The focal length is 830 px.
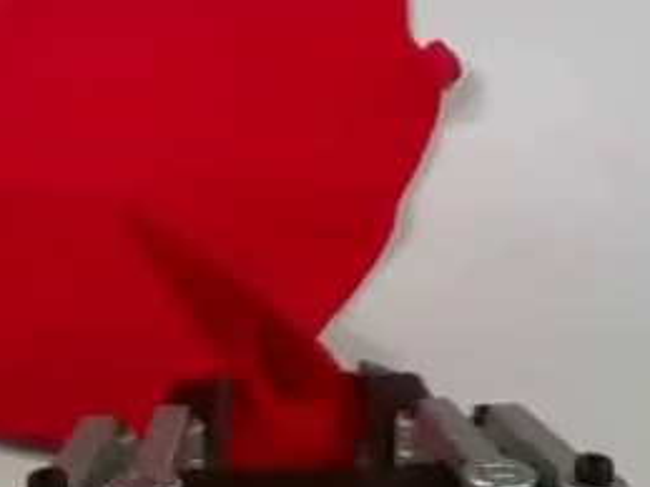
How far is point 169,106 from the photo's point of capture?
0.363 m

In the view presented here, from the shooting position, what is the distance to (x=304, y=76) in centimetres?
37.8

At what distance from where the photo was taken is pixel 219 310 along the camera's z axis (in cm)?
27.1

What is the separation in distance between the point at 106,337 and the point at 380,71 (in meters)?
0.179

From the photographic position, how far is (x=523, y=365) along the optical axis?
23.9 cm

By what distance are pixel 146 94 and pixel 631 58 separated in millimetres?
219

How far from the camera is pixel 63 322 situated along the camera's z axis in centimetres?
26.9

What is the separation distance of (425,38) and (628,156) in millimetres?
123

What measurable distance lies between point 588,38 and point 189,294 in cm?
23.7

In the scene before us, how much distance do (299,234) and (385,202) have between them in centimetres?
3.5

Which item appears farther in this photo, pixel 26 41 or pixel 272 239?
pixel 26 41

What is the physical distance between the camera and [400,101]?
0.354 meters

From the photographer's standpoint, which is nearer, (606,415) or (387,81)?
(606,415)

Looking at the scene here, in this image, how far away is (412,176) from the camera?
0.314 meters

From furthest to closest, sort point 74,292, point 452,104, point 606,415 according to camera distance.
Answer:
point 452,104 > point 74,292 > point 606,415

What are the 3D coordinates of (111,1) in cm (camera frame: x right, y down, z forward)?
(-11.5, -13.0, 45.1)

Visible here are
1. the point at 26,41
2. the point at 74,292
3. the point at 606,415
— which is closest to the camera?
the point at 606,415

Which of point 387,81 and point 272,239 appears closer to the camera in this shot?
point 272,239

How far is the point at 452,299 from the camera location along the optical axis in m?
0.262

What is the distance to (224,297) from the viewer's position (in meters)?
0.271

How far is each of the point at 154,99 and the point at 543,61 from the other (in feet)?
0.575

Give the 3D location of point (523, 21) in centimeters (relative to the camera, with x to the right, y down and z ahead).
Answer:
(9.7, -10.9, 41.2)

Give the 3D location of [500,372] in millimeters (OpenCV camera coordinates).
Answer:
(50, 37, 238)
